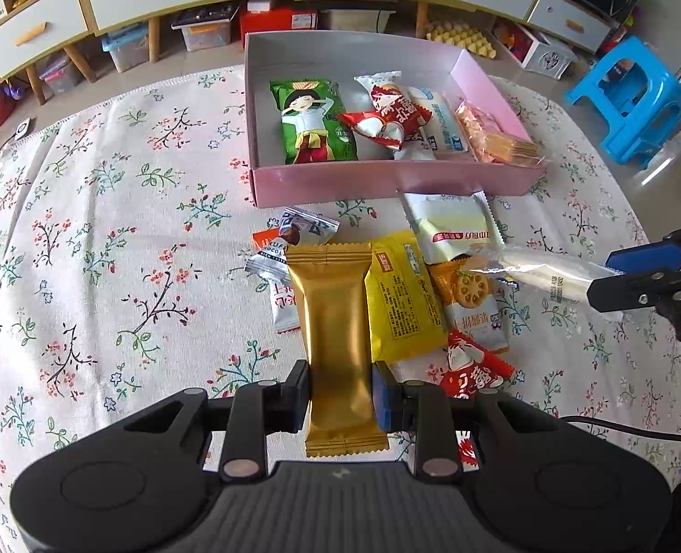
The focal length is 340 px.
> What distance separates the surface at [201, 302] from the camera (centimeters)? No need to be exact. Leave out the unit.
21
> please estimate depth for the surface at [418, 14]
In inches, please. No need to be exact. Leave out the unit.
34
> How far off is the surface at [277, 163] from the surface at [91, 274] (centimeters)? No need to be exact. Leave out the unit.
17
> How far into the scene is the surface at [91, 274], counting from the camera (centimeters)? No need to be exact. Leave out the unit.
20
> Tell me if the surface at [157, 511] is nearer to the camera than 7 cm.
yes
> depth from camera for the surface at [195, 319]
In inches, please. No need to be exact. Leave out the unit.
8
